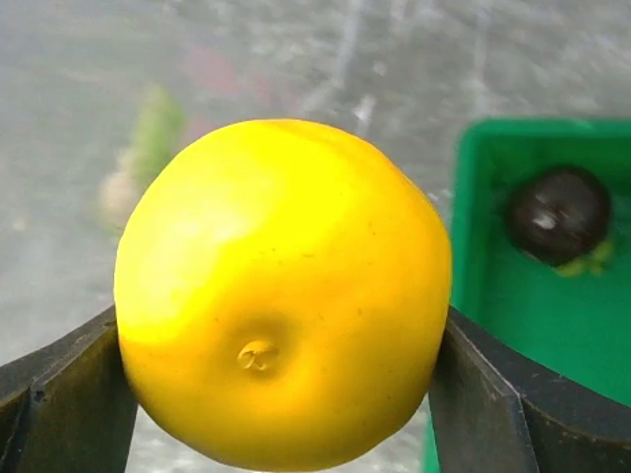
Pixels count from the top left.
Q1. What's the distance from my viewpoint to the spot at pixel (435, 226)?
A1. Roughly 12 centimetres from the viewpoint.

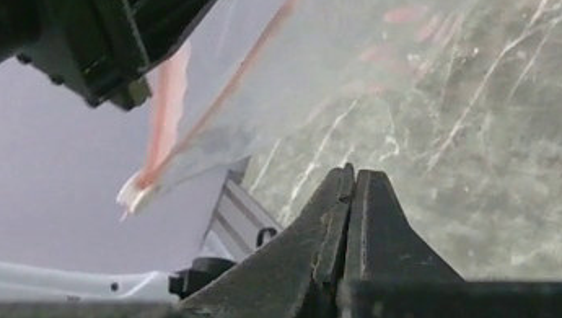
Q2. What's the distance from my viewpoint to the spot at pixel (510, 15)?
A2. Roughly 48 centimetres from the viewpoint.

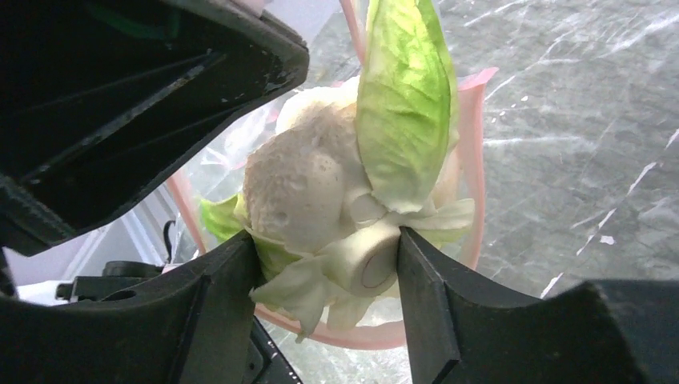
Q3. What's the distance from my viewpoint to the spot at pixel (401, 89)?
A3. Roughly 11 centimetres from the viewpoint.

